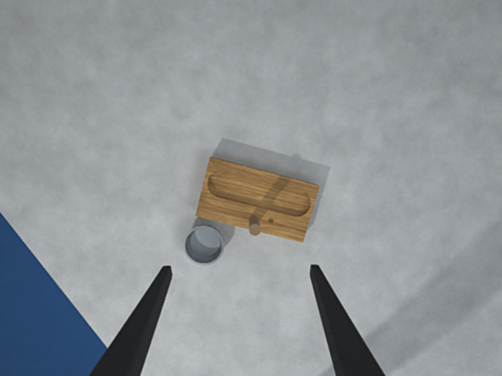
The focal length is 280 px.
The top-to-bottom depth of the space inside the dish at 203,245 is 2.0 centimeters.
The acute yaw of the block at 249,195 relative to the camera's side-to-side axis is 15°.
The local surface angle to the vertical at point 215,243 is 88°.
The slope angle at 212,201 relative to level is 0°.
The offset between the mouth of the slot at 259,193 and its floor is 0.8 centimeters.
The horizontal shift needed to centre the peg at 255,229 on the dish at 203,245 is 9.4 centimeters.
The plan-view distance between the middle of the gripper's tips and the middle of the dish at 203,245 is 10.7 centimeters.
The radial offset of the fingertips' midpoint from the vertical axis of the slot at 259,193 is 2.8 centimeters.
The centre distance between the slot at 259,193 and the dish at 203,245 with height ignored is 12.9 centimeters.
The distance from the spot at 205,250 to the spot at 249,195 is 12.6 centimeters.
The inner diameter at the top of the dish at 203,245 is 6.2 centimeters.
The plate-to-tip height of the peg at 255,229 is 5.6 centimeters.
